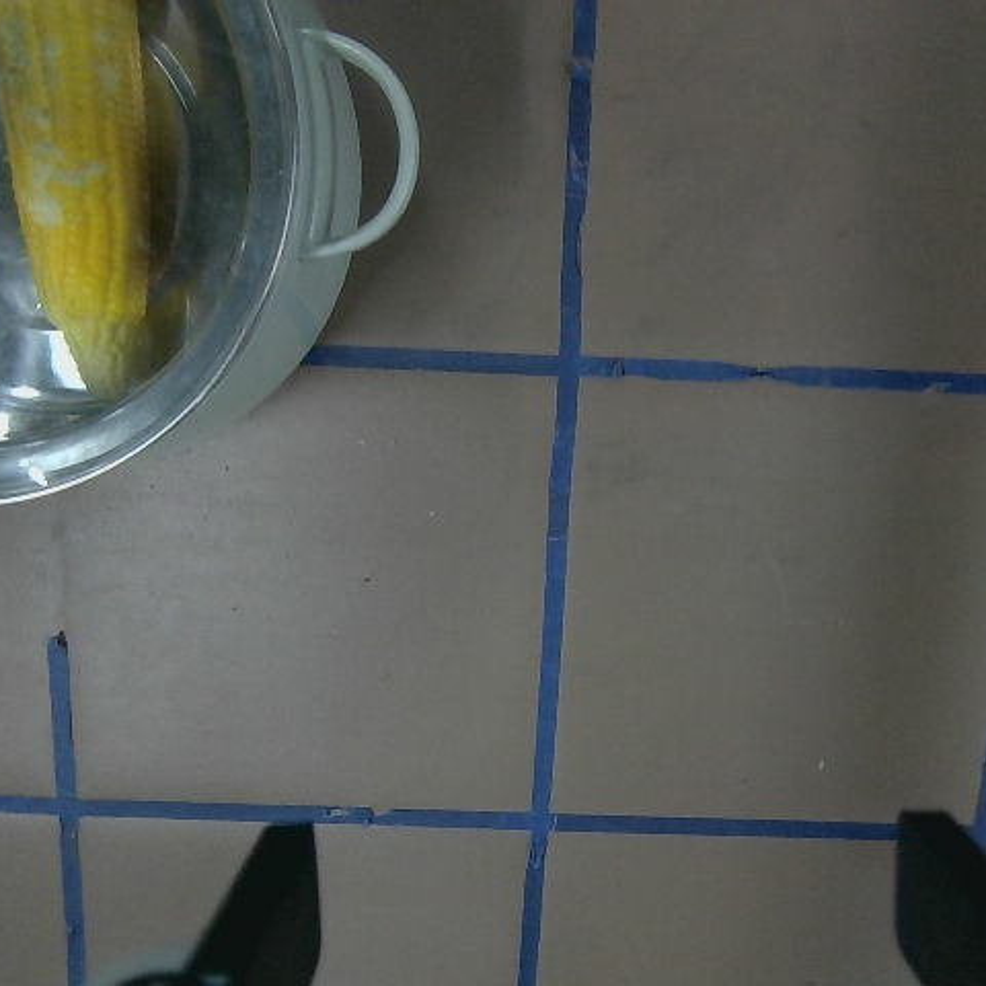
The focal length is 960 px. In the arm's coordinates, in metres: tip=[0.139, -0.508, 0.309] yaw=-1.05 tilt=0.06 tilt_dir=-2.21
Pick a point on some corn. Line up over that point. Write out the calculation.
Corn: pixel (77, 165)
Spot straight below the gripper: (539, 504)
Gap right in the picture ~ -0.165 m
Gap up in the picture ~ 0.145 m
Picture right, in the arm's axes = (cos(yaw), sin(yaw)) = (cos(-1.05), sin(-1.05)) = (0.498, -0.867)
Picture up, in the arm's axes = (-sin(yaw), cos(yaw)) = (0.867, 0.498)
Move = gap right * picture right + gap up * picture up = -0.165 * (0.498, -0.867) + 0.145 * (0.867, 0.498) = (0.044, 0.215) m
Target = tip + move = (0.139, -0.508) + (0.044, 0.215) = (0.183, -0.293) m
Length of the move = sqrt(0.044**2 + 0.215**2) = 0.219 m
Lined up to begin with (within 0.02 m)? 0.219 >= 0.02, so no
